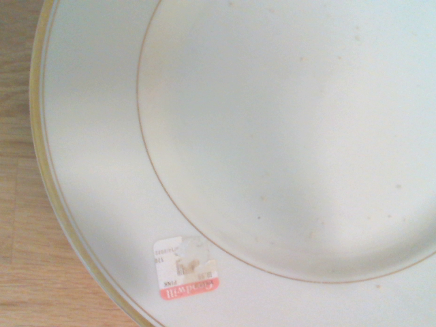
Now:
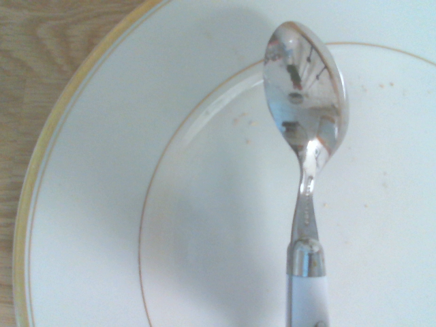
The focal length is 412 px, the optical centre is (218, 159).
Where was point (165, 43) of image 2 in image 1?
out of view
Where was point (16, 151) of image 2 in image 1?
[25, 24]
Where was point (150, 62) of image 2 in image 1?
out of view
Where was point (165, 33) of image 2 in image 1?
out of view
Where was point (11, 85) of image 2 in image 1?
out of view
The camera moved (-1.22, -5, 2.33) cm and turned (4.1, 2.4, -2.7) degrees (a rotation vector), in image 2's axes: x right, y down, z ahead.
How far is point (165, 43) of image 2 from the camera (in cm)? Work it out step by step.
Match in image 1: out of view, so can't triangulate
Estimated depth: about 16.8 cm
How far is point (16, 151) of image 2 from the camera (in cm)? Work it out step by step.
Match in image 1: (25, 24)
Lens distortion: small
Without the rotation = (25, 24) rotated by (-4.1, -2.4, 2.7) degrees = (14, 44)
Shift in y = 44 - 151 = -107 px
Pixels from centre = 44 - 159 = -115 px
Depth = (focal length * move down - pixels from centre * move ahead) / shift = (412 * (-5) - (-115) * 2.33) / (-107) = (-2060 - (-267.95)) / (-107) = -1792.05 / (-107) = 16.7 cm
